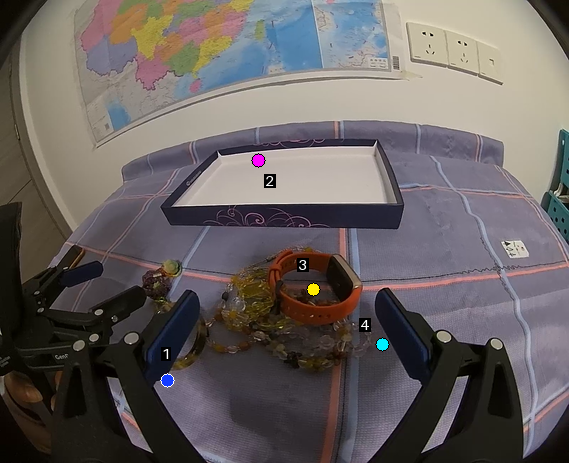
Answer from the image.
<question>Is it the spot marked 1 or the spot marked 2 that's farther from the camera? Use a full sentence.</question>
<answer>Between the spot marked 1 and the spot marked 2, the greater distance from the camera belongs to the spot marked 2.</answer>
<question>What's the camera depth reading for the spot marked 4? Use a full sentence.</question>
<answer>Measured from the camera, the spot marked 4 is 126 mm away.</answer>
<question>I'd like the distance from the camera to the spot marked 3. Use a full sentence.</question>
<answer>The z-distance from the camera to the spot marked 3 is 174 mm.</answer>
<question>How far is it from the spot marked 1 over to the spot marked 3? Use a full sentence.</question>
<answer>Going straight from the spot marked 1 to the spot marked 3 covers 144 mm.</answer>
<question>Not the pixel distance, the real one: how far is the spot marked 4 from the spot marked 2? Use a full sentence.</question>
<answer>The distance from the spot marked 4 to the spot marked 2 is 348 mm.</answer>
